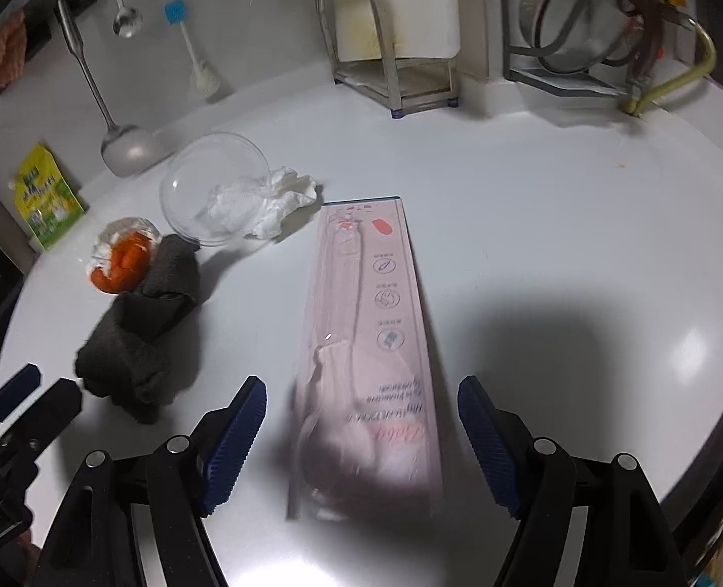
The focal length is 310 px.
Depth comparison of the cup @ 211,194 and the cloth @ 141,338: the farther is the cup.
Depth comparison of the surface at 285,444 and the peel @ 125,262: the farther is the peel @ 125,262.
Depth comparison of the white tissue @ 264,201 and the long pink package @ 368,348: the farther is the white tissue.
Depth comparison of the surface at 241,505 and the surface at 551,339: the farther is the surface at 551,339.
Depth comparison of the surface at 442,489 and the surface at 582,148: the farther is the surface at 582,148.
